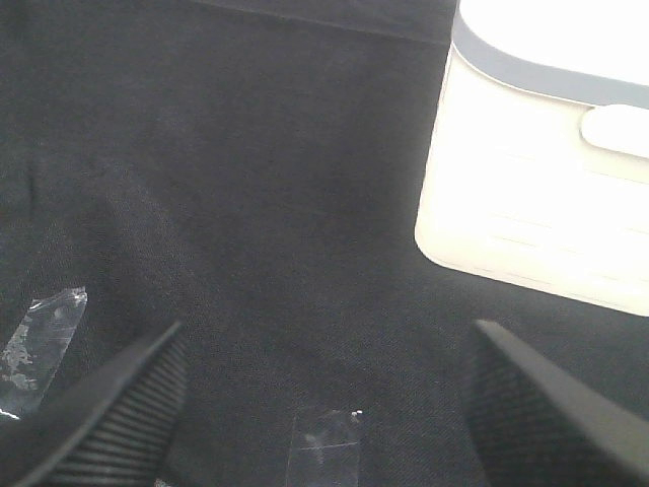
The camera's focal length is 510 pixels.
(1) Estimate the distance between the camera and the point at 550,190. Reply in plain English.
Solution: Along the camera's viewing axis, the point at 550,190 is 321mm out.
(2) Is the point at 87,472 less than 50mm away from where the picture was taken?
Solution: No.
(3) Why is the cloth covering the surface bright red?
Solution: The cloth isn't red; it is black or very dark grey.
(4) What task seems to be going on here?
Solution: It isn't clear what the task is, as the gripper is holding nothing visible, though it may be moving near the pale container.
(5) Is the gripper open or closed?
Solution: The gripper is open, with a wide gap between its two fingers.
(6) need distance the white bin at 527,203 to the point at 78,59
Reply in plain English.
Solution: Measured point to point, the white bin at 527,203 and the point at 78,59 are 477mm apart.
